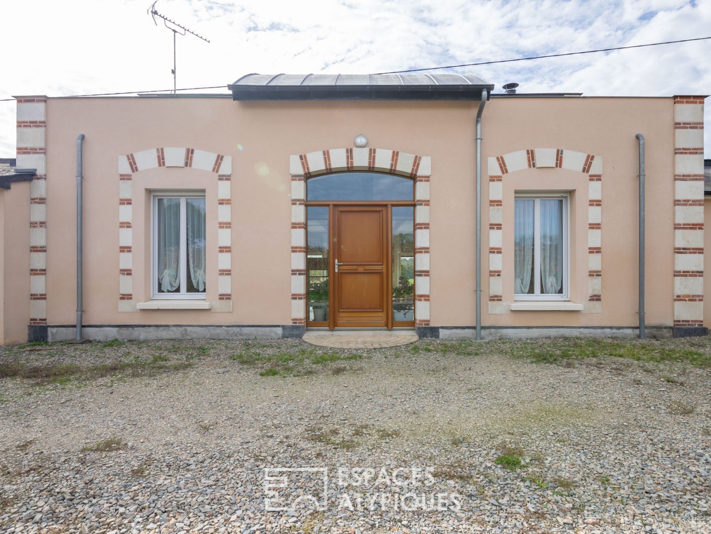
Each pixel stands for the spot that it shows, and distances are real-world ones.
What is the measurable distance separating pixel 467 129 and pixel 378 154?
1449 mm

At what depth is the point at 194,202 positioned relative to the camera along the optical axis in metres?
6.12

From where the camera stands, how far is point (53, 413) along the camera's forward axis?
10.5 feet

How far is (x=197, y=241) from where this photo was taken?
6.15 meters

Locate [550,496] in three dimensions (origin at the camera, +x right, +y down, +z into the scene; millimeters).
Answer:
(1036, 1216, 1982)

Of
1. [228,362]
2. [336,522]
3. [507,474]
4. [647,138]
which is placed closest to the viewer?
[336,522]

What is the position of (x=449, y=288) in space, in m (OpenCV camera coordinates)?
(1.46, 0.33, 5.84)

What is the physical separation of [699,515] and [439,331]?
4041 millimetres

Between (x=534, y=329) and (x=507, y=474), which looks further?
(x=534, y=329)

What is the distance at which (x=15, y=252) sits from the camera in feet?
18.4

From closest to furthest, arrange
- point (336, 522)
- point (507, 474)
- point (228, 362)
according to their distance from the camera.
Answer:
point (336, 522), point (507, 474), point (228, 362)

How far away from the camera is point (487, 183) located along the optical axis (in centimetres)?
582

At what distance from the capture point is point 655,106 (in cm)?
575

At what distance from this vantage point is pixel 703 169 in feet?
18.7

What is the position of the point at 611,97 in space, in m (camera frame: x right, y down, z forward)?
(3.98, -2.63, 5.78)

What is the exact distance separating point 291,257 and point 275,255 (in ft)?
0.83

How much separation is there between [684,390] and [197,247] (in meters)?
6.47

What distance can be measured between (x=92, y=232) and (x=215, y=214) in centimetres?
188

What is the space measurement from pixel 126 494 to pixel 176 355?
3170mm

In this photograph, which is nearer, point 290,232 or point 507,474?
point 507,474

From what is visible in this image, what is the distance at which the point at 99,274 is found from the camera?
5.85 m

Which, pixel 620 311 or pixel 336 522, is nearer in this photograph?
pixel 336 522

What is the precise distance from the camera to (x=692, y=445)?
248 centimetres
